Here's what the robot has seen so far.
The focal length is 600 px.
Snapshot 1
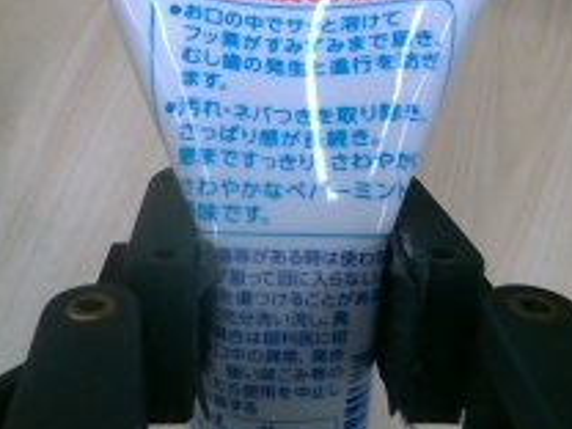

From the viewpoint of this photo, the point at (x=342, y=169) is 0.084 m away.
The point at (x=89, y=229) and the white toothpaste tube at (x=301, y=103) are 0.127 m apart.
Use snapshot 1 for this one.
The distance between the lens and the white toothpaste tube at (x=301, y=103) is 0.082 m.
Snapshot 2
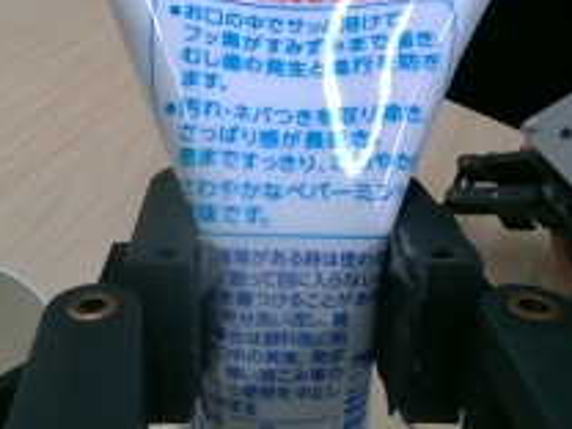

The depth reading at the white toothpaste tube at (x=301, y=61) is 0.081 m.
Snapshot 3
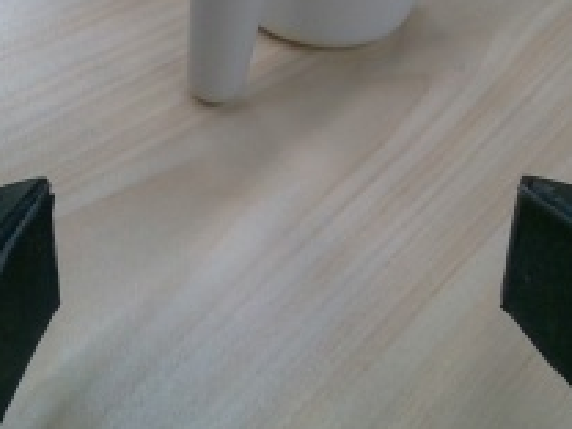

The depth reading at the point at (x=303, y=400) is 0.135 m.
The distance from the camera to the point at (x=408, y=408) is 0.139 m.
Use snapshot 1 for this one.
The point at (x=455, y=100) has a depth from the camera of 0.230 m.
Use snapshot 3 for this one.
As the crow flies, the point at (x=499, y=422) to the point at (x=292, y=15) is 0.125 m.
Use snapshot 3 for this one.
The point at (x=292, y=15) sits 0.184 m from the camera.
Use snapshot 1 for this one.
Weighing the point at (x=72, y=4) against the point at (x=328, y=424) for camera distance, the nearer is the point at (x=328, y=424).
